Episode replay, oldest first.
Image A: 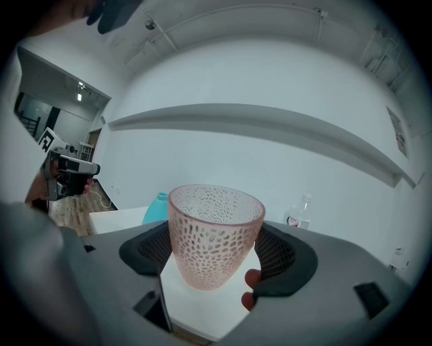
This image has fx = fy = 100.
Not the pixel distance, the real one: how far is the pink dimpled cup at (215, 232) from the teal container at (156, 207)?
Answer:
approximately 7.6 inches
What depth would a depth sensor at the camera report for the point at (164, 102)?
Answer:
approximately 34.7 inches
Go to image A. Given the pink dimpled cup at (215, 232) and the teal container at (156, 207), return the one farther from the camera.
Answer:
the teal container
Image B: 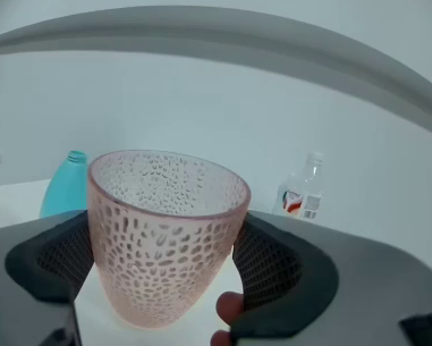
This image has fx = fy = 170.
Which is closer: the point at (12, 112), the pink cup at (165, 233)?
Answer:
the pink cup at (165, 233)
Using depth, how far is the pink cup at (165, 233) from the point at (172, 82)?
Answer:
approximately 29.8 inches
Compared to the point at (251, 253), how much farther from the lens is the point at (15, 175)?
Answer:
approximately 26.1 inches
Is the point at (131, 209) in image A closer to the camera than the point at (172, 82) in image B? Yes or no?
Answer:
yes
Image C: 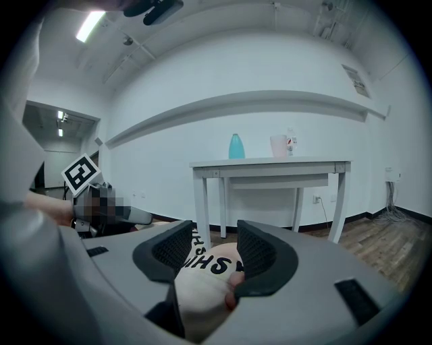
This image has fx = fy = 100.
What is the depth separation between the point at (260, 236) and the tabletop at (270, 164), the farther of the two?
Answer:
approximately 12.4 inches
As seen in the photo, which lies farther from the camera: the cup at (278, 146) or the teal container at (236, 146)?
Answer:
the teal container
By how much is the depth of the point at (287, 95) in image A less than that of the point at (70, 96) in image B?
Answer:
6.4 inches
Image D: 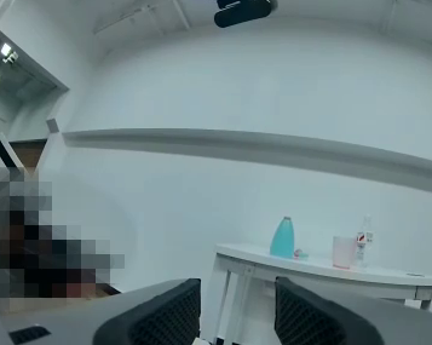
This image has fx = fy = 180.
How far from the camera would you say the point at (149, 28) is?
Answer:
approximately 89.6 inches
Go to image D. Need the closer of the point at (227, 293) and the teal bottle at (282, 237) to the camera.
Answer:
the teal bottle at (282, 237)
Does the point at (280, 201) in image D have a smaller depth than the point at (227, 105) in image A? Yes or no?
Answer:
no
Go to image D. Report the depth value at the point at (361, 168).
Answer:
approximately 40.5 inches
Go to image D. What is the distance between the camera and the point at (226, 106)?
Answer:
approximately 54.7 inches
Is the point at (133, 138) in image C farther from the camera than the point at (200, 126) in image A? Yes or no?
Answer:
yes
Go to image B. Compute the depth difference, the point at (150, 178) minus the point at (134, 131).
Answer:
approximately -23.7 inches
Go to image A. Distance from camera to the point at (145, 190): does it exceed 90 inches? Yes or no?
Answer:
no
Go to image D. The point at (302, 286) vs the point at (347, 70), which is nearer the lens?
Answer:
the point at (302, 286)
